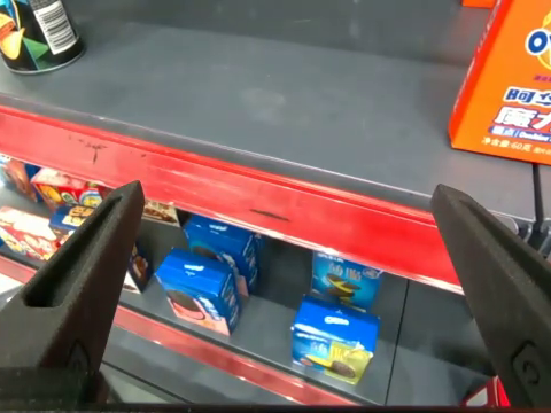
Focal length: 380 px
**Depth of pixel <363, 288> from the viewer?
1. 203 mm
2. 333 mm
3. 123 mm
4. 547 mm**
4

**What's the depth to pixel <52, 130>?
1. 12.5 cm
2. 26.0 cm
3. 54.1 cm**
2

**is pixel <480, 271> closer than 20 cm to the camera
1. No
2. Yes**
2

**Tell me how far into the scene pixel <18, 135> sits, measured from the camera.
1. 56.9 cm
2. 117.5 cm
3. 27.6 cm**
3

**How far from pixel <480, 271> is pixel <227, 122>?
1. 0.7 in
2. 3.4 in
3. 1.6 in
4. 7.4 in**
4

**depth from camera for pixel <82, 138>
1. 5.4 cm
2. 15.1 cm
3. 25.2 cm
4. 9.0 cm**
3

